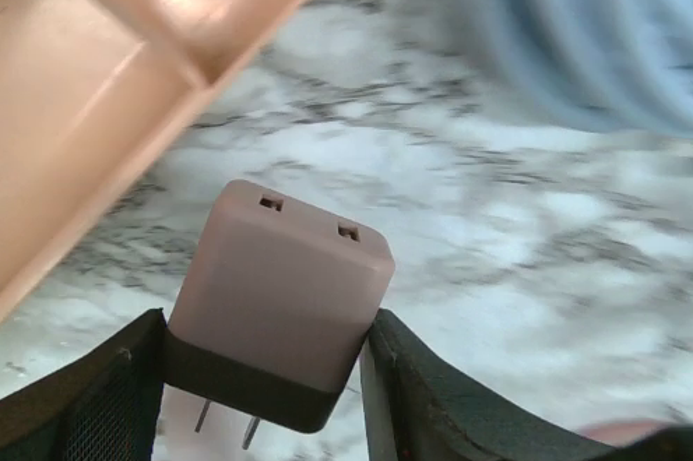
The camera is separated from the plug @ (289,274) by 12.1 centimetres.
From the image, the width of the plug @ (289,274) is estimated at 3.9 centimetres.
